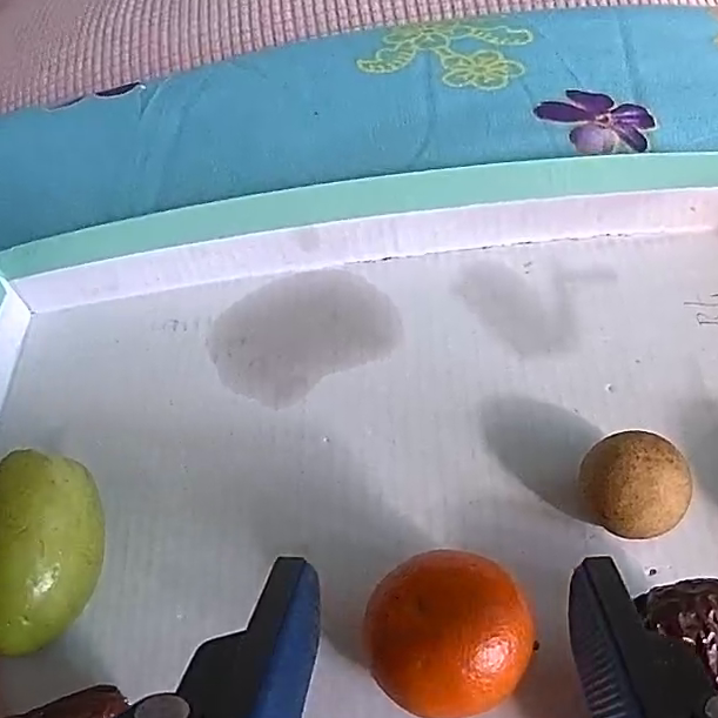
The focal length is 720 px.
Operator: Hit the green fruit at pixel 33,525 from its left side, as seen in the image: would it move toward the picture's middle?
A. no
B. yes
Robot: B.
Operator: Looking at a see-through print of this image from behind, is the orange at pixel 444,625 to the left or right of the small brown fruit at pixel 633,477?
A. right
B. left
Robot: A.
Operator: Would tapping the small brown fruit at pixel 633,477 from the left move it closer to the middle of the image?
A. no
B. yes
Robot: A.
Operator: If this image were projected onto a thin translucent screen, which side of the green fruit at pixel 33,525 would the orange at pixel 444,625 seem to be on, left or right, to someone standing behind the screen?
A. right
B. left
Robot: B.
